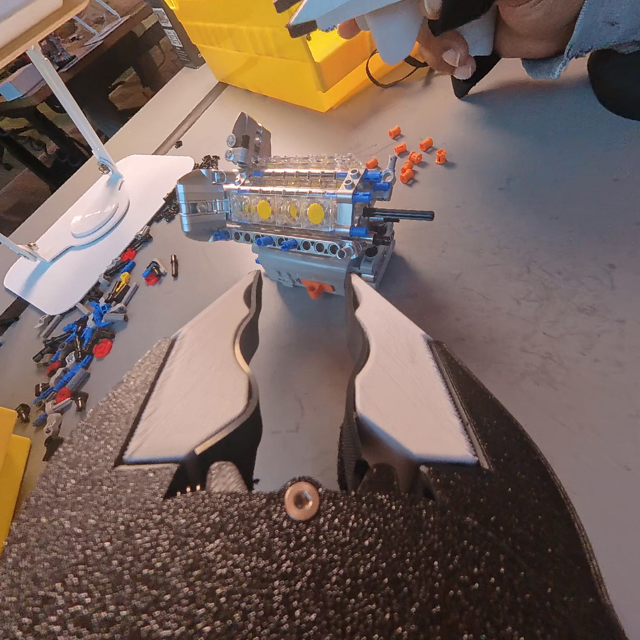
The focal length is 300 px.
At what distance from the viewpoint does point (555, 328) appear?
0.512 feet

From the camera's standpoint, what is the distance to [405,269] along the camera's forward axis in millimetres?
197

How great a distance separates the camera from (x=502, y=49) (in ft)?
0.71

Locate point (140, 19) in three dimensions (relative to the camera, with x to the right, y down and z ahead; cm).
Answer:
(-84.0, -141.1, 132.6)

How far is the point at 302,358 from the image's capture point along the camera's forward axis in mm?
187

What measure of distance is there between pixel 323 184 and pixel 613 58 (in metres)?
0.24

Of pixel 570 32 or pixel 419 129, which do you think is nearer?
pixel 570 32

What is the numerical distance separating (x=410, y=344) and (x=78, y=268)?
35.0cm

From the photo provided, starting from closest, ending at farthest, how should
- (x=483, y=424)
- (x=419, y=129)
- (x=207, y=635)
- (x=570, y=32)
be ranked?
(x=207, y=635) → (x=483, y=424) → (x=570, y=32) → (x=419, y=129)

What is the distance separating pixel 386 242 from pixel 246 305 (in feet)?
0.29

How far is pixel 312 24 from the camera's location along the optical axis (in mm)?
159

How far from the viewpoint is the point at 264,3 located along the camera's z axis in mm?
241

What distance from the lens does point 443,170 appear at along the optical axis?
0.23 metres

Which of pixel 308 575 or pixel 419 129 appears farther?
pixel 419 129

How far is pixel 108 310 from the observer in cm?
24.9

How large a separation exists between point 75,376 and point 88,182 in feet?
1.09

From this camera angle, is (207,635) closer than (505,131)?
Yes

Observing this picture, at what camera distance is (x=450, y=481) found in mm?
61

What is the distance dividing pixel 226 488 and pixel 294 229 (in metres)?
0.13

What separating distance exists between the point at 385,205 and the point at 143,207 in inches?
10.44

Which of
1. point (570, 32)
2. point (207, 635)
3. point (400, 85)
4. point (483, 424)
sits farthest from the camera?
point (400, 85)

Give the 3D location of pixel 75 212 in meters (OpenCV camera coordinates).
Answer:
(-0.305, -0.136, 0.360)

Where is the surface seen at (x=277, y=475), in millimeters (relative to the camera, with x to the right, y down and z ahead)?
(-22, 80, 159)
